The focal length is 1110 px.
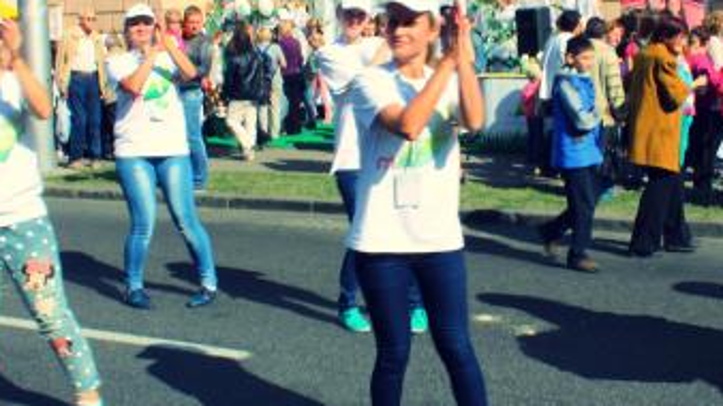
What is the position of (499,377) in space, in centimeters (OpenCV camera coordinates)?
(70, 89, 565)

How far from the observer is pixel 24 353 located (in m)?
6.39

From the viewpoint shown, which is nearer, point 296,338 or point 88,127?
point 296,338

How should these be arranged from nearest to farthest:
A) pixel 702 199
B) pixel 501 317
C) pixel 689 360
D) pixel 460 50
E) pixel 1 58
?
pixel 460 50
pixel 1 58
pixel 689 360
pixel 501 317
pixel 702 199

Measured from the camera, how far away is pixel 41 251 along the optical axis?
4.93 metres

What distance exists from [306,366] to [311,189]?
6208mm

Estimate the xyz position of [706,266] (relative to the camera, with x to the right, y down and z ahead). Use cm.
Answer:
(257, 47, 813)

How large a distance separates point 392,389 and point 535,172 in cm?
882

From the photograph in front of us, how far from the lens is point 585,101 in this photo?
7745 mm

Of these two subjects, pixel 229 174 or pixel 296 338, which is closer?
pixel 296 338

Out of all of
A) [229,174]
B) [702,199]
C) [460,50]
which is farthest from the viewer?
[229,174]

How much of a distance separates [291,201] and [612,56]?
11.9ft

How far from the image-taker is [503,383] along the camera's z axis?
554cm

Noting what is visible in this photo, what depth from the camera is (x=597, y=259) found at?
849 centimetres

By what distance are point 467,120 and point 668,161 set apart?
4432 mm

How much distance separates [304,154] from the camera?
1564 centimetres

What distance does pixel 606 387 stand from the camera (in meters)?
5.40

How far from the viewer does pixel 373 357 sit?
6.03 metres

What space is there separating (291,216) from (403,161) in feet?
23.4

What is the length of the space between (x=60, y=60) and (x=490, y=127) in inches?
234

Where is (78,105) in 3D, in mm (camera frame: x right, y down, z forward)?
(-3834, -1330, 15384)

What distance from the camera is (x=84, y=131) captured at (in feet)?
50.8

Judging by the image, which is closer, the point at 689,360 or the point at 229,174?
the point at 689,360
